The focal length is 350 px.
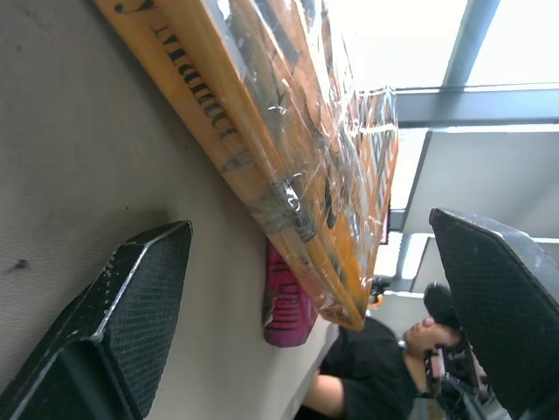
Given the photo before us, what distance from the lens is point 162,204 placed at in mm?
98

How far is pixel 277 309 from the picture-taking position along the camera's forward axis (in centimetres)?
18.6

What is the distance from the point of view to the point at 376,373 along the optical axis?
93.1 cm

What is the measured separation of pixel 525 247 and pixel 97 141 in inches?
3.75

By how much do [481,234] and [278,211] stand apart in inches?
2.05

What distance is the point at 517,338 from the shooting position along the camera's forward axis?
65mm

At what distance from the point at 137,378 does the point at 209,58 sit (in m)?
0.065

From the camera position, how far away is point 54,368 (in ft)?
0.175

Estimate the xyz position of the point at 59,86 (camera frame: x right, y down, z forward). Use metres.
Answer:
(-0.045, -0.026, 0.070)

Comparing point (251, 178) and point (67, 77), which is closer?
point (67, 77)

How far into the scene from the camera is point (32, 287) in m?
0.070

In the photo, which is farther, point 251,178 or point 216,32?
point 251,178

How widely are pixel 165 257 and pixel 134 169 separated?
26 mm

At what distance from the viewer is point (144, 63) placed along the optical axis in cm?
7.5

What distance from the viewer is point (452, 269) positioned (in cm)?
9.2

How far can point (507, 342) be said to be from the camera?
0.223 feet

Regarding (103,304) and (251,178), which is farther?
(251,178)

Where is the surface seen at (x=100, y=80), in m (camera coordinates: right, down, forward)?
(-0.041, -0.030, 0.077)

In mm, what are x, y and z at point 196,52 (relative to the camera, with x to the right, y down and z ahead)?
(-17, -32, 68)

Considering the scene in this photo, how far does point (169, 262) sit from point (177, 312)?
0.049ft

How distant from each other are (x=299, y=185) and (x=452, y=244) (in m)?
0.044
